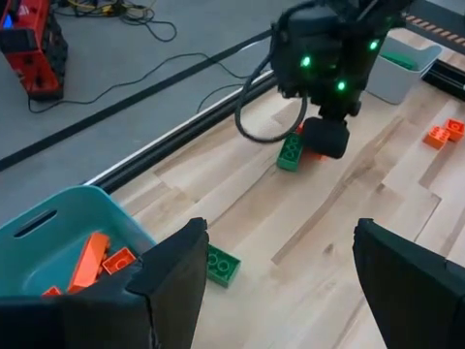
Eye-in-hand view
Prompt: How far in front of the end effector tip, along its axis, is the orange block @ column 97, row 243?
Response: 8.7 inches.

Prompt: How far must the jaws travel forward to reach the level of the teal bin @ column 21, row 261?
Response: 7.9 inches.

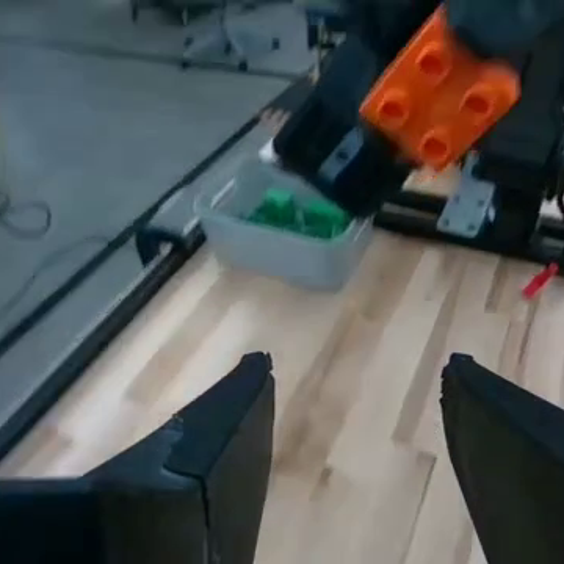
Prompt: How far in front of the end effector tip, along its axis, is the small orange block @ column 442, row 94?
Response: 2.1 inches.

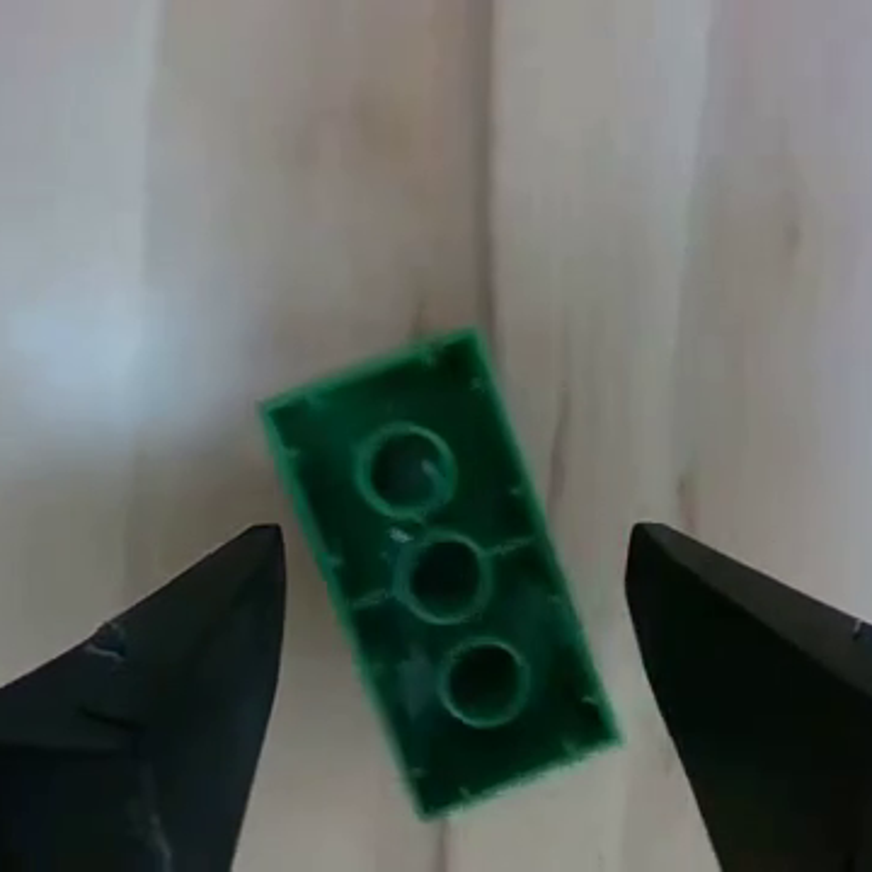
Prompt: How far in front of the end effector tip, along its axis, is the green block @ column 391, row 437?
Response: 0.3 inches.

